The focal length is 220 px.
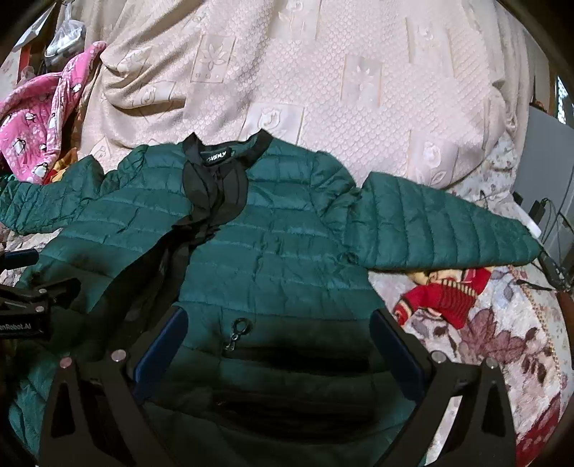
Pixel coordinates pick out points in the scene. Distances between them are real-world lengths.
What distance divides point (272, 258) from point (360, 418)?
0.18 meters

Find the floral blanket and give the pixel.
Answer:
(502,334)

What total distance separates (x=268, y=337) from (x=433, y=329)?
0.677 ft

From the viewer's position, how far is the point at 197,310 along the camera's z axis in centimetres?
16.0

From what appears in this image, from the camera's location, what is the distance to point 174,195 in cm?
31.6

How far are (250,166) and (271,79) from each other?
0.22 m

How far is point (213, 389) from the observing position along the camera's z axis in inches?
4.46

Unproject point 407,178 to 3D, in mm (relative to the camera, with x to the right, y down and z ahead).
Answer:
(241, -124, 341)

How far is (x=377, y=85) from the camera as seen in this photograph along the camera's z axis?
324 mm

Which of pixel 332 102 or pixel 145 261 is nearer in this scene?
pixel 145 261

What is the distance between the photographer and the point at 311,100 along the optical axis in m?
0.37

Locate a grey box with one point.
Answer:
[545, 172]

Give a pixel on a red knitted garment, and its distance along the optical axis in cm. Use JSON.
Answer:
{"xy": [445, 295], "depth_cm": 21.3}

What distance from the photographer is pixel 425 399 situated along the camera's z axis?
43mm

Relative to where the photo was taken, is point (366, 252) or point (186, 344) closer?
point (186, 344)

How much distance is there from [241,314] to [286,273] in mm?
67

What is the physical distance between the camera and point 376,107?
0.34 metres

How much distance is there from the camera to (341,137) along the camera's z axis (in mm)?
368

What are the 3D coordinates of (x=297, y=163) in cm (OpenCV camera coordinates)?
(3.3, -13.4, 34.4)

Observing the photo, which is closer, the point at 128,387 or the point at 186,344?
the point at 128,387
